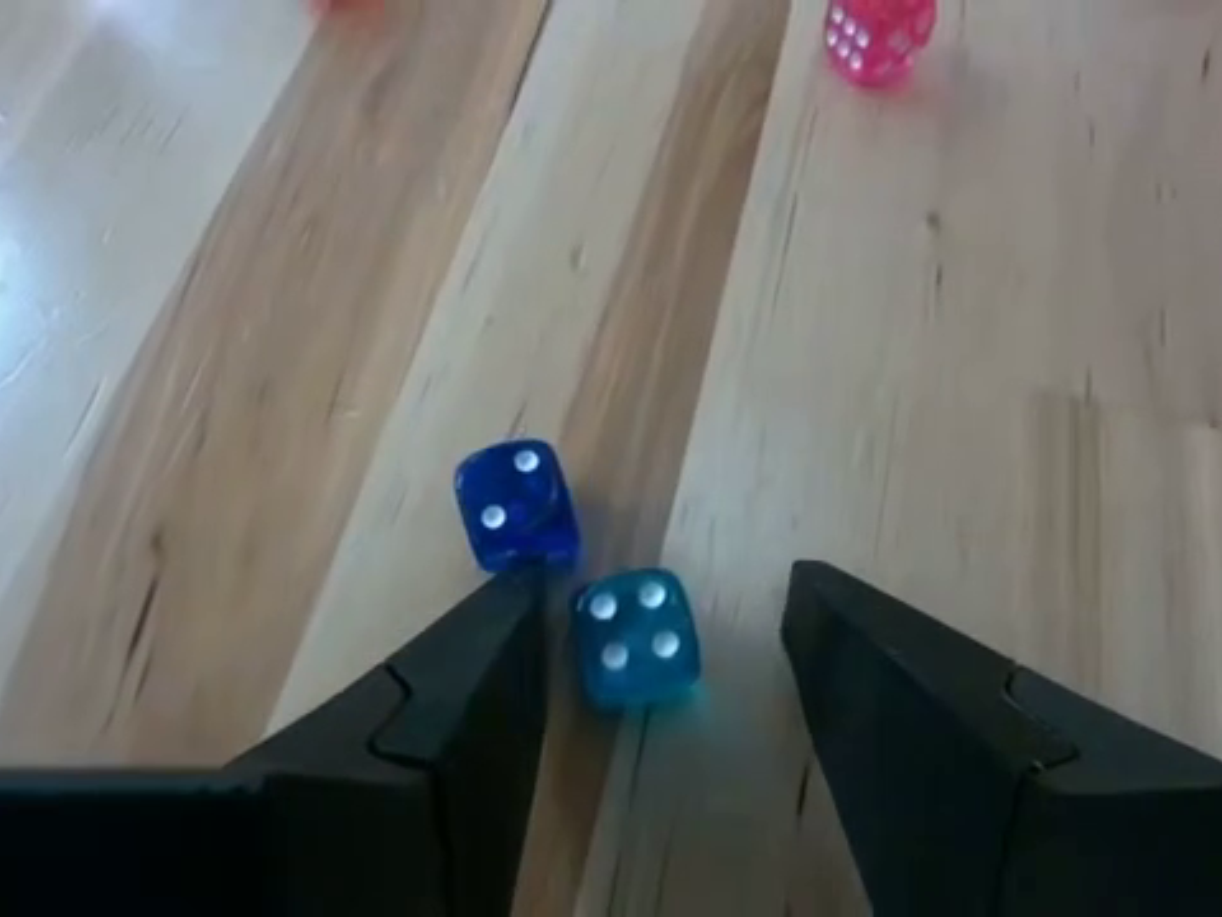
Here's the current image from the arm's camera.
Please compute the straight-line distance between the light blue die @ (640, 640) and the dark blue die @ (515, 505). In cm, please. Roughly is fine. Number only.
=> 2
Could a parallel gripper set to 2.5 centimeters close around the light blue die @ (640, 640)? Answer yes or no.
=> yes
